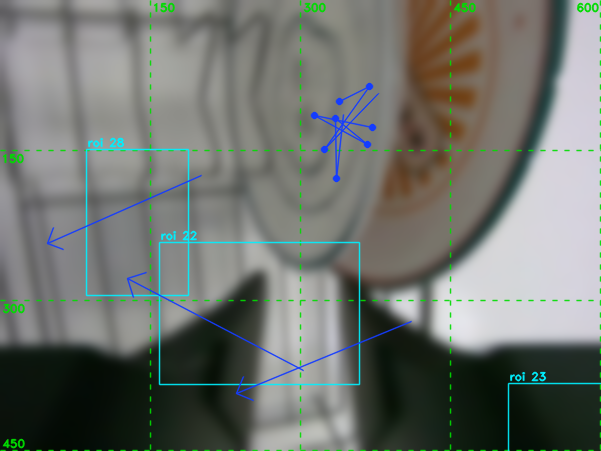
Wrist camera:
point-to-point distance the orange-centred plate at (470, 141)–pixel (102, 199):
24 centimetres
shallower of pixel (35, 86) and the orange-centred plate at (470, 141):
the orange-centred plate at (470, 141)
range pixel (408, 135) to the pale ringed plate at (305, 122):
5 centimetres
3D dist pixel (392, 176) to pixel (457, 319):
23 centimetres
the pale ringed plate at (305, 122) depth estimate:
18 centimetres
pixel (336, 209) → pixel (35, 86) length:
22 centimetres
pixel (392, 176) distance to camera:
18 centimetres
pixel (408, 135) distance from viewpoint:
17 centimetres
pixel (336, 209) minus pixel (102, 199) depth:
-10 centimetres
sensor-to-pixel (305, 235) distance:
19 centimetres
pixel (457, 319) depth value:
35 centimetres
